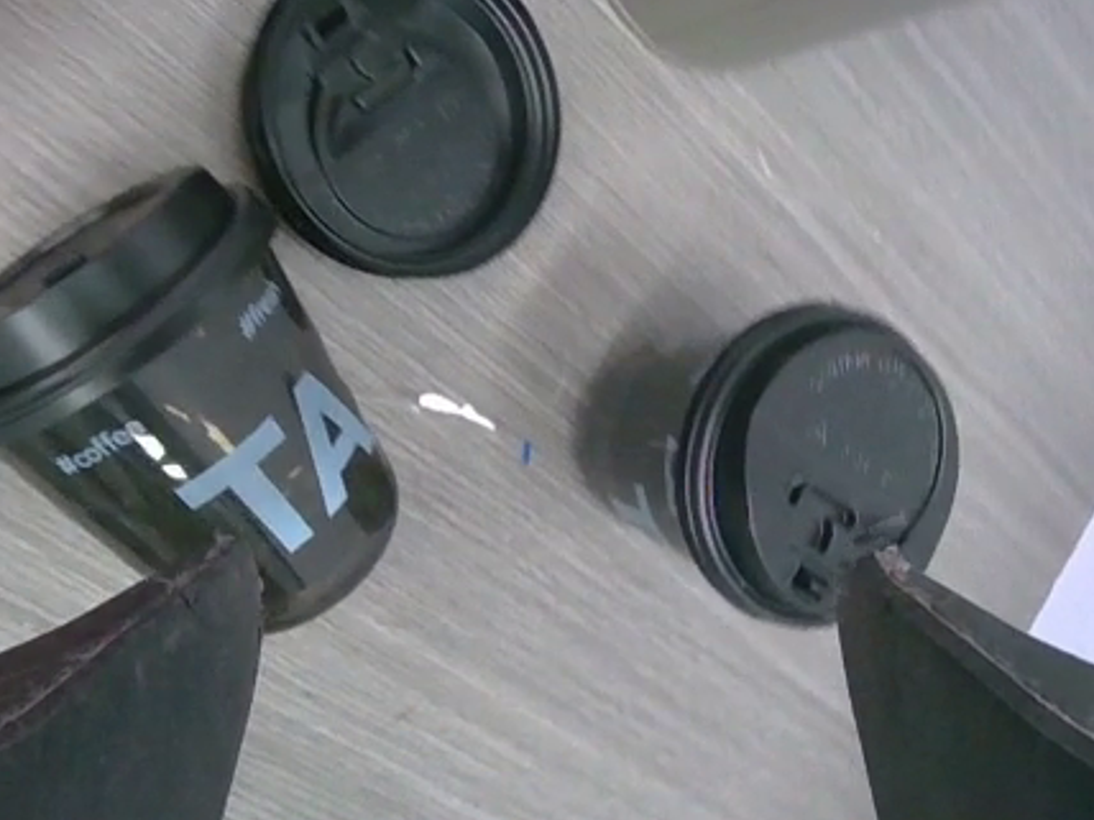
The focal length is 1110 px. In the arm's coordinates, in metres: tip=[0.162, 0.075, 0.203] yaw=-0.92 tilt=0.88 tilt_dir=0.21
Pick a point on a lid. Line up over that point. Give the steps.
Lid: pixel (397, 77)
Going straight down, the gripper lands at: (320, 471)
Error right in the picture: about 0.038 m
Error up in the picture: about 0.102 m
Picture right, in the arm's axes = (cos(yaw), sin(yaw)) = (cos(-0.92), sin(-0.92)) = (0.606, -0.796)
Picture up, in the arm's axes = (-sin(yaw), cos(yaw)) = (0.796, 0.606)
Move = error right * picture right + error up * picture up = 0.038 * (0.606, -0.796) + 0.102 * (0.796, 0.606) = (0.104, 0.032) m
New position = tip + move = (0.162, 0.075) + (0.104, 0.032) = (0.266, 0.107) m
Length of the move = sqrt(0.104^2 + 0.032^2) = 0.109 m
Lined up to begin with (within 0.02 m)? 0.109 >= 0.02, so no
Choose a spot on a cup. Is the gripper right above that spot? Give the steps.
Cup: pixel (126, 366)
Going straight down, the gripper lands at: (320, 471)
Error right in the picture: about -0.041 m
Error up in the picture: about 0.025 m
Picture right, in the arm's axes = (cos(yaw), sin(yaw)) = (cos(-0.92), sin(-0.92)) = (0.606, -0.796)
Picture up, in the arm's axes = (-sin(yaw), cos(yaw)) = (0.796, 0.606)
Move = error right * picture right + error up * picture up = -0.041 * (0.606, -0.796) + 0.025 * (0.796, 0.606) = (-0.005, 0.048) m
New position = tip + move = (0.162, 0.075) + (-0.005, 0.048) = (0.157, 0.123) m
Length of the move = sqrt((-0.005)^2 + 0.048^2) = 0.048 m
Lined up (within 0.02 m)? 0.048 >= 0.02, so no
